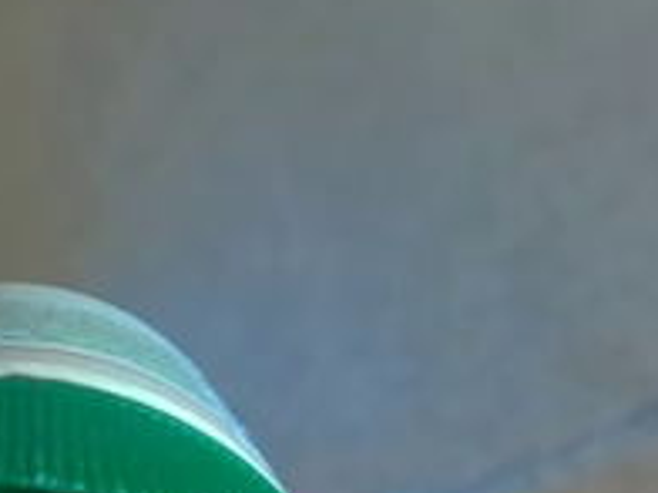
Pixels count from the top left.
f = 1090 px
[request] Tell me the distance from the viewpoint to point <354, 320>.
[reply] The depth is 22.5 cm.
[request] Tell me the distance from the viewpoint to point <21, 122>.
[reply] The depth is 23.8 cm.
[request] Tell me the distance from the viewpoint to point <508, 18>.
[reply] The depth is 21.2 cm.
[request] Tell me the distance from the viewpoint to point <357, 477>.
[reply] The depth is 22.9 cm.
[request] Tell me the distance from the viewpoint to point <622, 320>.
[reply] The depth is 21.4 cm.
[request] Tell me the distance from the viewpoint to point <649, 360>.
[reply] The depth is 21.3 cm.
